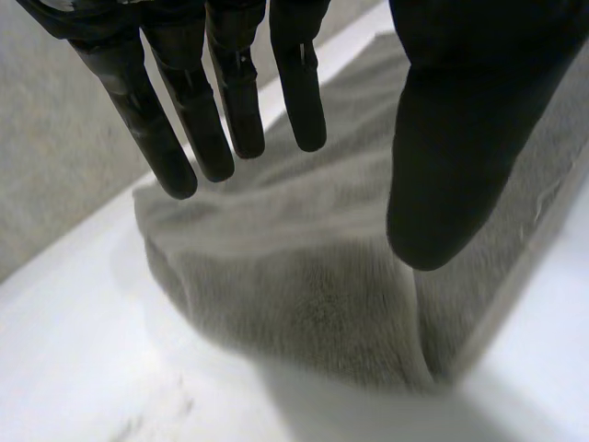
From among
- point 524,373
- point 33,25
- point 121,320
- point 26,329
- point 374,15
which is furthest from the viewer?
point 374,15

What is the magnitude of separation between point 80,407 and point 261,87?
0.668 metres

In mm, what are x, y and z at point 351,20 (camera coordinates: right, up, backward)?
(126, 460, -812)

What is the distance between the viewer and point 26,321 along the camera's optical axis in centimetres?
45.5

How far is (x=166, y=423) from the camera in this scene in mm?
220

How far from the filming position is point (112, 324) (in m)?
0.334

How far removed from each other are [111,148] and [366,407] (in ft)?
2.212

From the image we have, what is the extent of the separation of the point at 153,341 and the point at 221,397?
97 mm

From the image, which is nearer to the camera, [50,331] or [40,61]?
[50,331]

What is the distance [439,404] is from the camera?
16.9 centimetres

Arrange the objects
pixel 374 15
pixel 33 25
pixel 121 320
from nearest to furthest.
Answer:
pixel 121 320
pixel 33 25
pixel 374 15

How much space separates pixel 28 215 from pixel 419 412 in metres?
0.741

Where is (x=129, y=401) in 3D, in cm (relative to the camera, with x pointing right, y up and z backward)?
(-11.5, -12.3, -24.8)

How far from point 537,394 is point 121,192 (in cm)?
72.0

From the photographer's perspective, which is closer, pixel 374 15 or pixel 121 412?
pixel 121 412

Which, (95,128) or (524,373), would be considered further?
(95,128)

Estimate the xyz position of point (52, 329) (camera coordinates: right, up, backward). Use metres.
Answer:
(-0.269, -0.117, -0.397)

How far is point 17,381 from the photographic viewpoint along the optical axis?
350mm

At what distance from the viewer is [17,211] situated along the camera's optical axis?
646 millimetres

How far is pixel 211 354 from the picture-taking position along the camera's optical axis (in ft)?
0.802

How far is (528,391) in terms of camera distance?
0.161m

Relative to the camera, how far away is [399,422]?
167 mm

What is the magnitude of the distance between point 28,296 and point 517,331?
609mm
